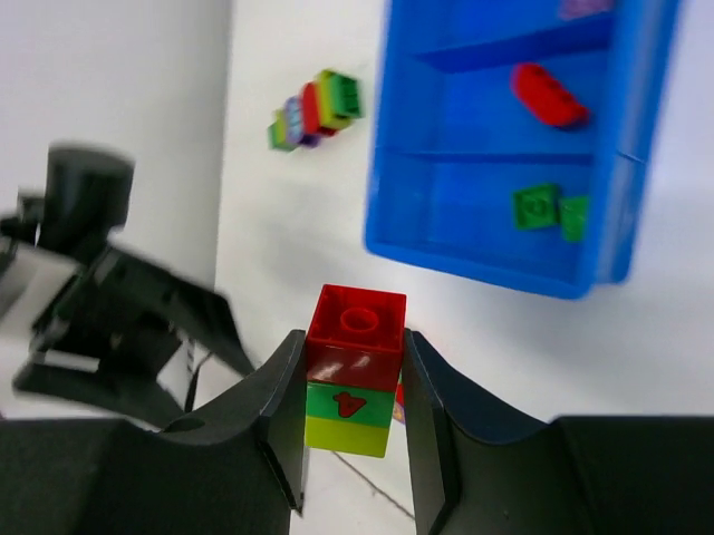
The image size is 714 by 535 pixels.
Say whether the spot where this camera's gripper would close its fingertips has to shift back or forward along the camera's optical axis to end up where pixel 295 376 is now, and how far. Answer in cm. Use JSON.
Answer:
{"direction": "back", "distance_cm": 4.4}

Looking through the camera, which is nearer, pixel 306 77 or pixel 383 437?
pixel 383 437

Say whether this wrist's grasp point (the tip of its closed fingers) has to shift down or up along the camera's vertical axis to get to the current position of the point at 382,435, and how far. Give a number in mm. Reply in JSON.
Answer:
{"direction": "down", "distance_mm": 39}

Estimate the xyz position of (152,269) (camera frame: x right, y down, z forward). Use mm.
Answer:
(-141, -3, 290)

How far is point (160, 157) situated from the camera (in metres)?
0.795

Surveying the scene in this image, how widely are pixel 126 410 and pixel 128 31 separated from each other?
0.686 metres

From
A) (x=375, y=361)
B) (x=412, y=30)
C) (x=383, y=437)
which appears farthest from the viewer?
(x=412, y=30)

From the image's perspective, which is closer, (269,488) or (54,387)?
(269,488)

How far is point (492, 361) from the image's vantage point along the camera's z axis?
39.7 centimetres

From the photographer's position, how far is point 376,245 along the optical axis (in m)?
0.384

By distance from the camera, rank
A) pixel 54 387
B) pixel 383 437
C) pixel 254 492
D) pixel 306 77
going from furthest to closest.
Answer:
pixel 306 77, pixel 54 387, pixel 383 437, pixel 254 492

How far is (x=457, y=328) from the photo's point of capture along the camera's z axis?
42.3cm

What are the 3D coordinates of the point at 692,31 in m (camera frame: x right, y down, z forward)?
(0.211, -0.156, 0.280)

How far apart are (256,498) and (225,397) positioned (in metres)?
0.027

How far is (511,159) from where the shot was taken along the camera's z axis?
347mm

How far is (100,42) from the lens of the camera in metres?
0.695

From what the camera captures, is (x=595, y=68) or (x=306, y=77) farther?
(x=306, y=77)

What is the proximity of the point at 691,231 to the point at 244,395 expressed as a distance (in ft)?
1.027

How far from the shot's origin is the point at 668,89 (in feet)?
0.953

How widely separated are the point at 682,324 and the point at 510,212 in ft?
0.490

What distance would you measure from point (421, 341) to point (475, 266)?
7.73 inches

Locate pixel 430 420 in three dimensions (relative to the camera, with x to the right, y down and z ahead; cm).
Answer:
(1.3, 2.9, 8.7)

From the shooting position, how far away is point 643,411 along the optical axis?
1.014 feet

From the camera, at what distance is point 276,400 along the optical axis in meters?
0.086

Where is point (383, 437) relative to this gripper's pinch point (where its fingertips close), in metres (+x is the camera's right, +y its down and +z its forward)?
(0.010, 0.040, 0.014)

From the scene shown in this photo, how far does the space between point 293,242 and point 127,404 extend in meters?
0.358

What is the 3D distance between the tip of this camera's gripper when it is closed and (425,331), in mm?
314
